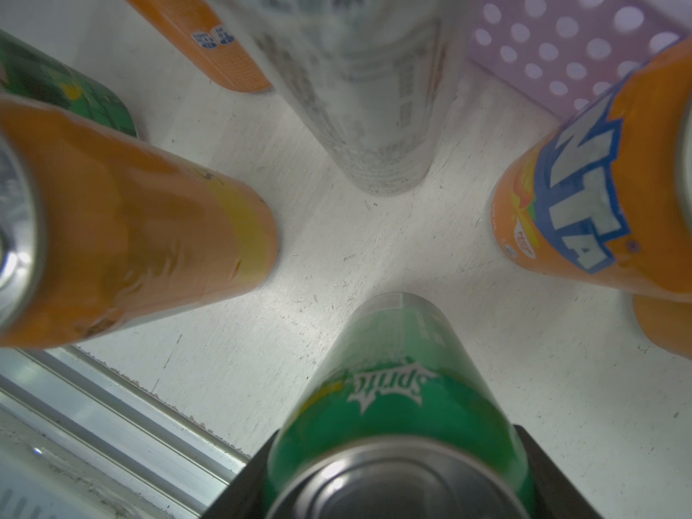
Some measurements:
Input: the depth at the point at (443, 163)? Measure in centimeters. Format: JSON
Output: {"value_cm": 16.6}
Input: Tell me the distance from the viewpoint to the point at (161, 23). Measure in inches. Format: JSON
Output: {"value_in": 5.0}
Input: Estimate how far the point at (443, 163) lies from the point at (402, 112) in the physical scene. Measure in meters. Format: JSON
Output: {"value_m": 0.109}
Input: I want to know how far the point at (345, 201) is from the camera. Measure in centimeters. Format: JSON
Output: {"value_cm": 17.4}
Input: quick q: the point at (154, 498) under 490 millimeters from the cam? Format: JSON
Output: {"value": true}
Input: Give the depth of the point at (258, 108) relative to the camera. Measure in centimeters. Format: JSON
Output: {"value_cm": 17.9}
